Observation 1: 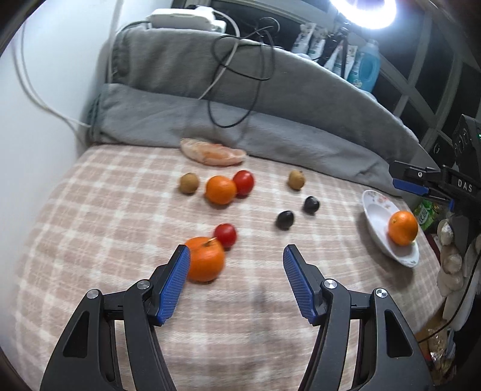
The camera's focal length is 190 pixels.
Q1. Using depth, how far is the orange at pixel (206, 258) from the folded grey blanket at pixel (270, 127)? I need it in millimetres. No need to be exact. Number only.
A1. 250

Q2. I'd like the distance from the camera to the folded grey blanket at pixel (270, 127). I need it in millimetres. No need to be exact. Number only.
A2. 301

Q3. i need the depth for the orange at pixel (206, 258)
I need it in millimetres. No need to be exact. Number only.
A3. 141

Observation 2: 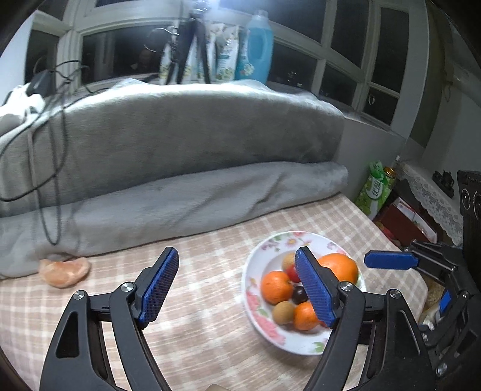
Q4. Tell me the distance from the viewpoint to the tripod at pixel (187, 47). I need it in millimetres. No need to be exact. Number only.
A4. 434

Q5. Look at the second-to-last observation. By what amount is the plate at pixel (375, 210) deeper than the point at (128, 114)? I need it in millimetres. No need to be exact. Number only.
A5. 53

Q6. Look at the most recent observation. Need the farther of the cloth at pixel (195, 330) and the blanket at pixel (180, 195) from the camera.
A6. blanket

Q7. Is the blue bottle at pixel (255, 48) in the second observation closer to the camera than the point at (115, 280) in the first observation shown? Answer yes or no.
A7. no

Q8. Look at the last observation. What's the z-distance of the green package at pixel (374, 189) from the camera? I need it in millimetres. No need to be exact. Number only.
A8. 595

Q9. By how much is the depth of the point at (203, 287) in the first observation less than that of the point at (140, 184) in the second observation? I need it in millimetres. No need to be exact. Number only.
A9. 100

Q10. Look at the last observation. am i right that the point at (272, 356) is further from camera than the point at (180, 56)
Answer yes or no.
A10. no

